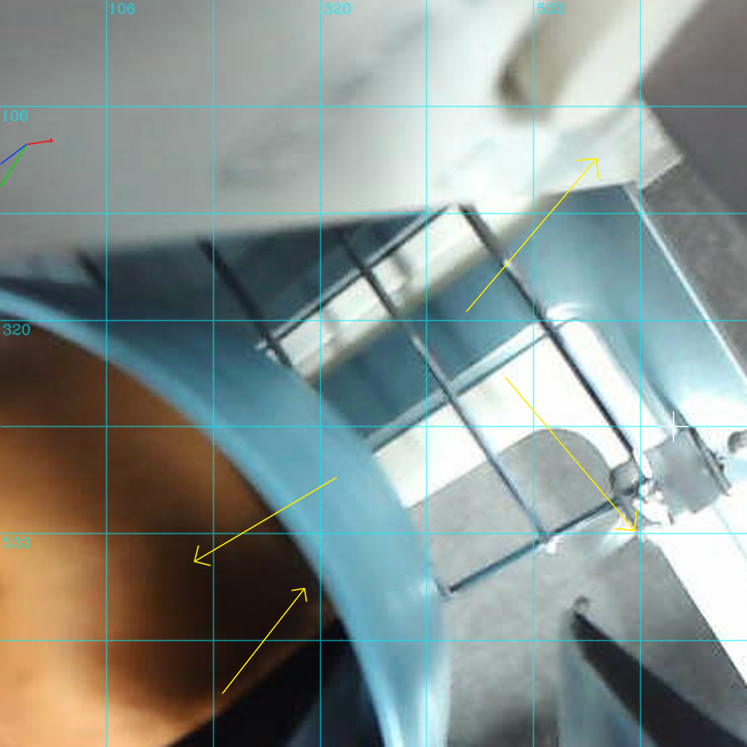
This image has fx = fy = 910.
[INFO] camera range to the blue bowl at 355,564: 104 mm
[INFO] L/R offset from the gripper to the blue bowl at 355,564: left: 13 mm
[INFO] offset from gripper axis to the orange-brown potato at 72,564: left: 49 mm, up: 19 mm
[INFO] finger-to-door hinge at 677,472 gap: 66 mm
